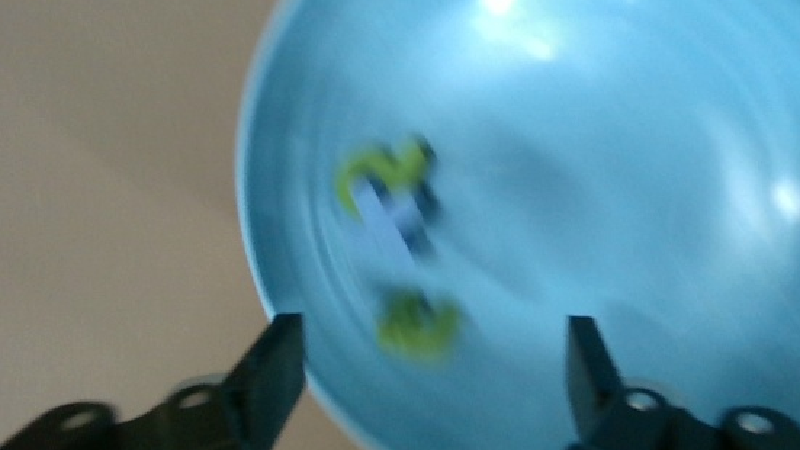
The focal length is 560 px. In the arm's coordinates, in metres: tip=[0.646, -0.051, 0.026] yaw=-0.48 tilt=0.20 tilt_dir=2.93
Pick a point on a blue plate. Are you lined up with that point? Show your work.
Blue plate: pixel (683, 154)
Going straight down, the gripper lands at: (454, 314)
Error right in the picture ~ 0.072 m
Error up in the picture ~ 0.057 m
Picture right, in the arm's axes = (cos(yaw), sin(yaw)) = (cos(-0.48), sin(-0.48)) = (0.887, -0.462)
Picture up, in the arm's axes = (-sin(yaw), cos(yaw)) = (0.462, 0.887)
Move = error right * picture right + error up * picture up = 0.072 * (0.887, -0.462) + 0.057 * (0.462, 0.887) = (0.090, 0.017) m
Target = tip + move = (0.646, -0.051) + (0.090, 0.017) = (0.736, -0.034) m
Length of the move = sqrt(0.090**2 + 0.017**2) = 0.092 m
Lined up (within 0.02 m)? 0.092 >= 0.02, so no
